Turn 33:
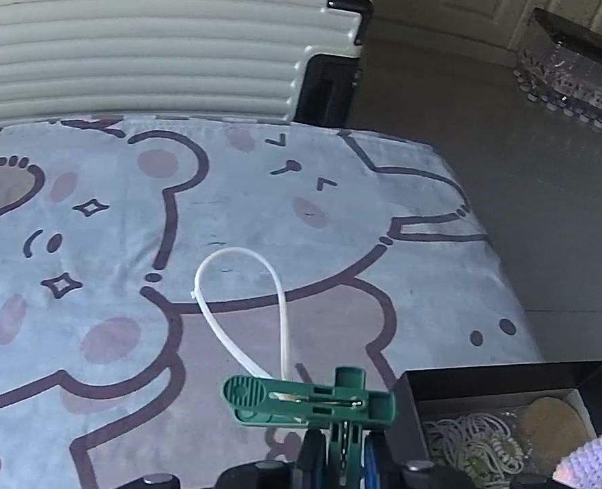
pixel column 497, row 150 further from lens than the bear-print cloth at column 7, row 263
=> yes
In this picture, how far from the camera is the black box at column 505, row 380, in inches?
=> 13.8 inches
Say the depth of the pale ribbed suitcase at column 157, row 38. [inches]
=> 20.5 inches
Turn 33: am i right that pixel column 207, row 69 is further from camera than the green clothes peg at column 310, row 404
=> yes
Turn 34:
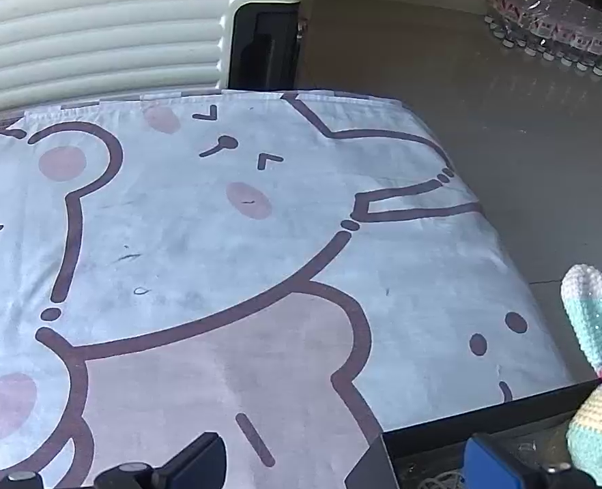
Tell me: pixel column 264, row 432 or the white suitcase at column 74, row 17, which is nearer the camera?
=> pixel column 264, row 432
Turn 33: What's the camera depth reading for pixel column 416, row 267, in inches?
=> 19.1 inches
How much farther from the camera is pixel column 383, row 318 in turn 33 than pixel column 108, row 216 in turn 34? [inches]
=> 2.3 inches
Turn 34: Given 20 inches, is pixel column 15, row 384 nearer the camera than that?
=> yes
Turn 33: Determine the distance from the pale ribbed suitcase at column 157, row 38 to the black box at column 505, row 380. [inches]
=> 19.2 inches
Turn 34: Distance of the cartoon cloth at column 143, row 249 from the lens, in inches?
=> 13.9 inches
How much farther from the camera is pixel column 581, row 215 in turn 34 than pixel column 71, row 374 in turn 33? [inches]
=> 15.7 inches
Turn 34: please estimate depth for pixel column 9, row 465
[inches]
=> 9.2 inches
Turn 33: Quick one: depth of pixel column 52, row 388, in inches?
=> 13.1 inches
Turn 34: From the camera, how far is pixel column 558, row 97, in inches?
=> 41.5 inches
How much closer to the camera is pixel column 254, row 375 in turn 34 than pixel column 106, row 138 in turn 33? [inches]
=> 9.8 inches
